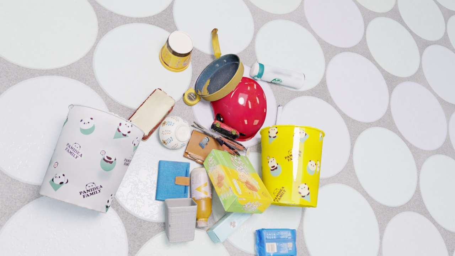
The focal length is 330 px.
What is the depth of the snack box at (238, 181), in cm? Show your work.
Edges: (214, 149), (251, 213)
Physical size across the line of sight ≈ 24.0 cm
Size in the image = sqrt((251 - 214)^2 + (213 - 149)^2) = 74 px
Depth = focal length * physical size / size in the image = 330 * 24.0 / 74 = 107.0 cm
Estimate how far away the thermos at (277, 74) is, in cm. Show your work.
Edges: (250, 69), (304, 82)
Physical size across the line of sight ≈ 22.4 cm
Size in the image = sqrt((304 - 250)^2 + (82 - 69)^2) = 56 px
Depth = focal length * physical size / size in the image = 330 * 22.4 / 56 = 132.0 cm
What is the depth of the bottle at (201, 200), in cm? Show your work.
Edges: (201, 167), (201, 227)
Physical size across the line of sight ≈ 19.7 cm
Size in the image = 227 - 167 = 60 px
Depth = focal length * physical size / size in the image = 330 * 19.7 / 60 = 108.3 cm
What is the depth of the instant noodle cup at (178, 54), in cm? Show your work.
Edges: (176, 30), (176, 72)
Physical size across the line of sight ≈ 15.0 cm
Size in the image = 72 - 30 = 42 px
Depth = focal length * physical size / size in the image = 330 * 15.0 / 42 = 117.9 cm
